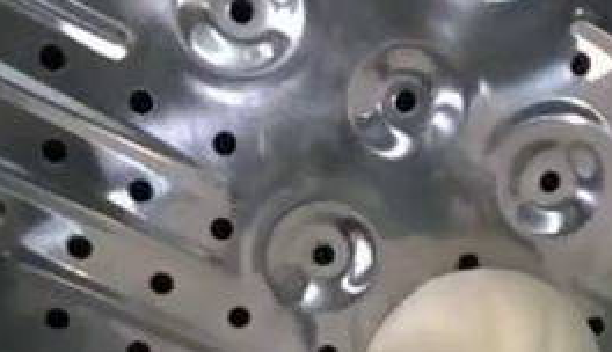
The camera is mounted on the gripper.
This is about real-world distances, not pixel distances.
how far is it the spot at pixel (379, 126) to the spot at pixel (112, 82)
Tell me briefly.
Estimated: 0.073 m.
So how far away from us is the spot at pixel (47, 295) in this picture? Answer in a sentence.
It's 0.233 m away.
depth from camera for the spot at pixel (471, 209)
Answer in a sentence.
The spot at pixel (471, 209) sits about 0.228 m away.
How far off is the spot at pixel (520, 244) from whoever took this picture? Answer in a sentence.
That's 0.230 m.
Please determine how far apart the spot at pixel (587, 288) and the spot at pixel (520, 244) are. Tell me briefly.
Estimated: 0.028 m.
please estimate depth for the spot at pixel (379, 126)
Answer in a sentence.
I'd say 0.222 m.
